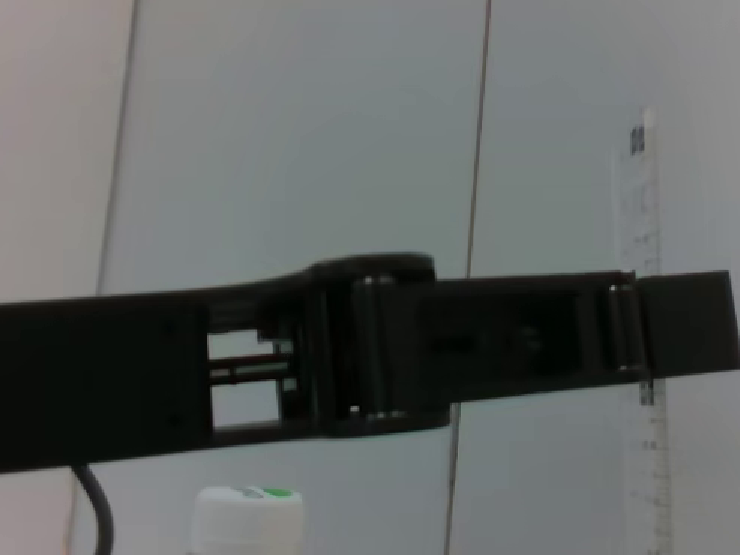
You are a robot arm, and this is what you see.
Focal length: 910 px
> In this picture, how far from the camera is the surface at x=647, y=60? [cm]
Around 50.1 centimeters
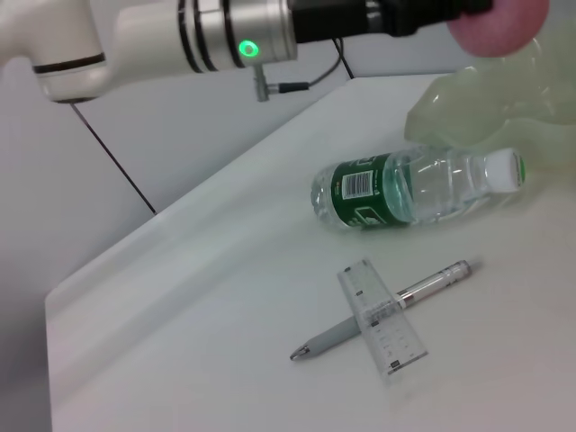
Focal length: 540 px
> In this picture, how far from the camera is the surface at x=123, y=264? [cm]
Around 73.4 centimeters
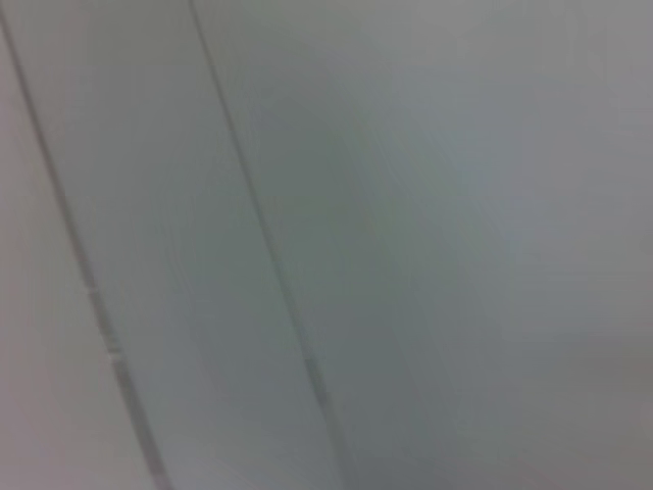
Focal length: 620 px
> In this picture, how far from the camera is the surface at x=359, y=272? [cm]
Around 50.2 centimeters
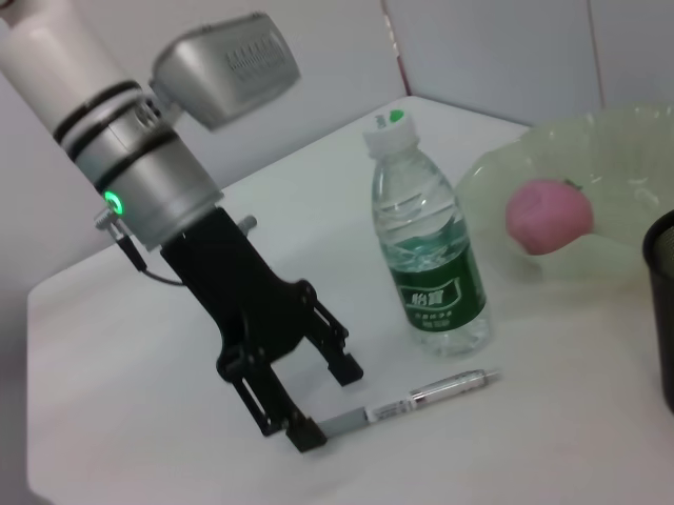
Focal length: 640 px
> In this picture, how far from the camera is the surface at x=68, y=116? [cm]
Around 34.2 centimeters
